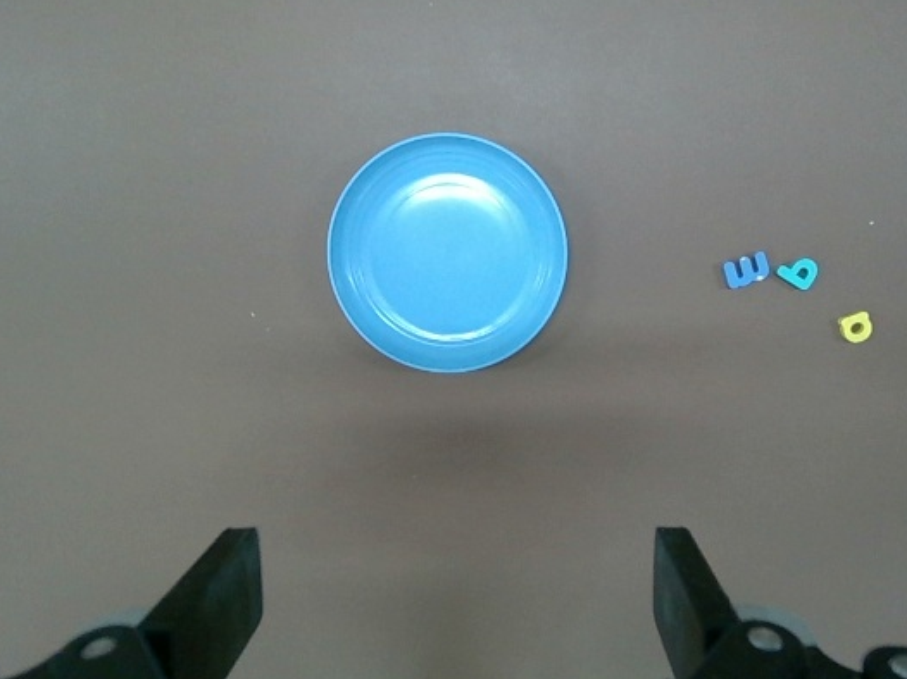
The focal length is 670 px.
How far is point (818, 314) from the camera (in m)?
0.577
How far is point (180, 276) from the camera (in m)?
0.578
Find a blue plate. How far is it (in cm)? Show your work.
Pixel: (447, 252)
Opposite edges: (328, 253), (568, 253)
Size in pixels = 568 - 328 = 240 px
Physical size: about 19.7 cm
Distance = focal length * physical size / size in pixels = 670 * 19.7 / 240 = 55.0 cm
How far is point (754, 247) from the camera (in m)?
0.570
